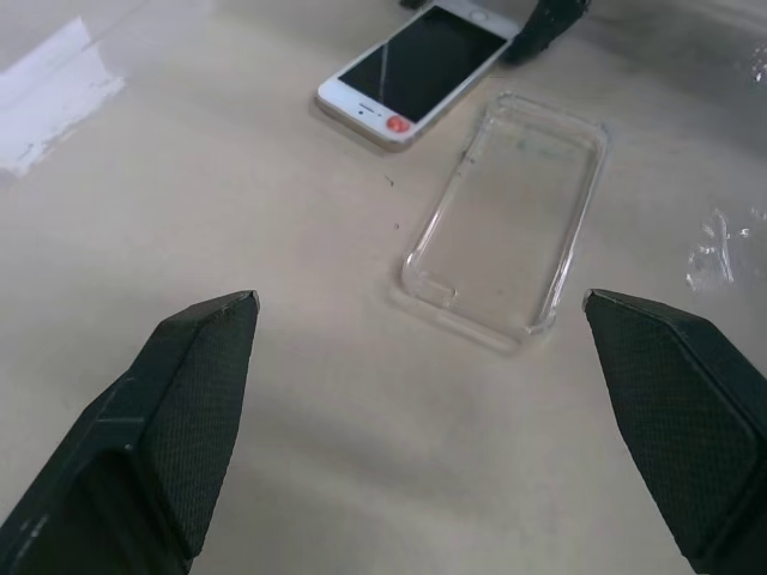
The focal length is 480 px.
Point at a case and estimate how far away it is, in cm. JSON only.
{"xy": [485, 270], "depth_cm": 18.2}
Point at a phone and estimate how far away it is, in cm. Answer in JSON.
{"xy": [396, 90], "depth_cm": 22.8}
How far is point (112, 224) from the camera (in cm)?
17.9
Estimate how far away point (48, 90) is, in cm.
21.7
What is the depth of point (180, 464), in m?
0.065
